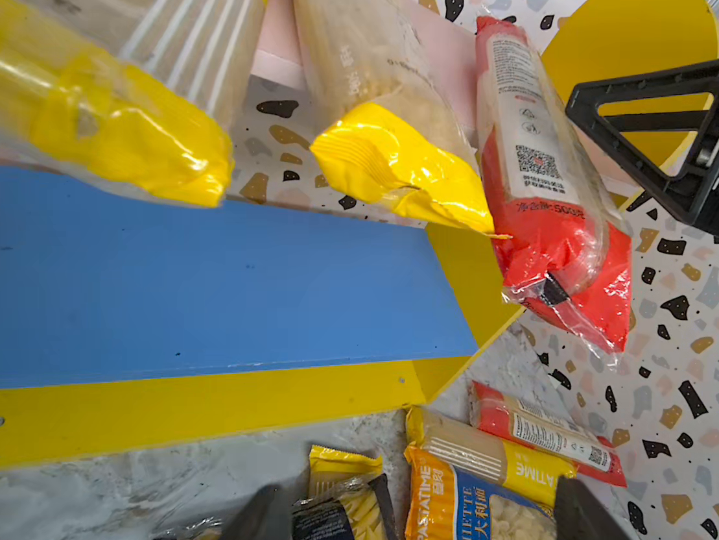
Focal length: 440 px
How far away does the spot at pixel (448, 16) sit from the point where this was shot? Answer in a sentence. Looking through the camera, the spot at pixel (448, 16) is about 549 mm away.
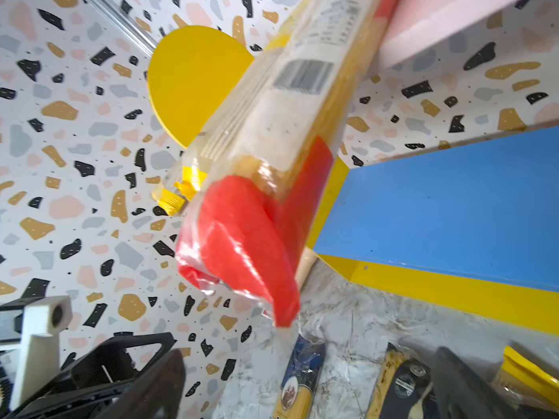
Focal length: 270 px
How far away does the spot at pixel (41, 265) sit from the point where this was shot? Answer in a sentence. Looking through the camera, the spot at pixel (41, 265) is about 646 mm away.
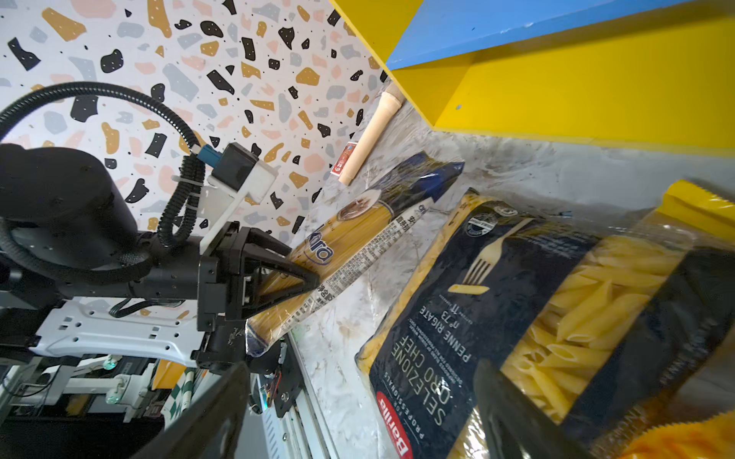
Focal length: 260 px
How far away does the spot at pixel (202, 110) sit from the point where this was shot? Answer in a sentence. Looking through the camera, the spot at pixel (202, 110) is about 599 mm away.
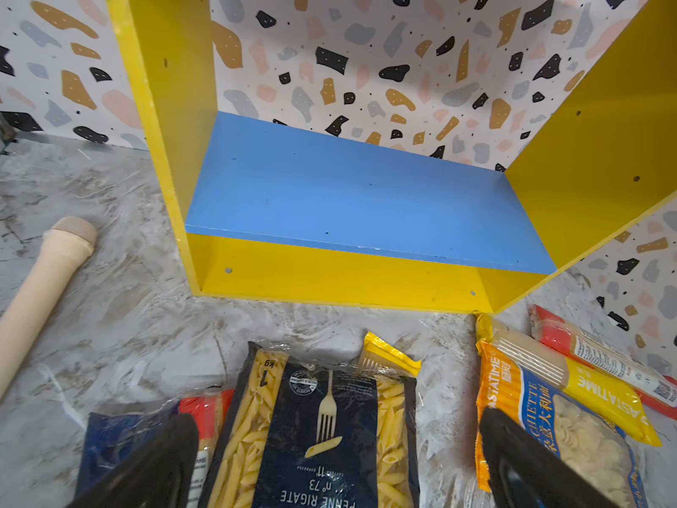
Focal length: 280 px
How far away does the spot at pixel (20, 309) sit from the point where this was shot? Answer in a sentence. Looking through the camera, the spot at pixel (20, 309) is about 310 mm away.
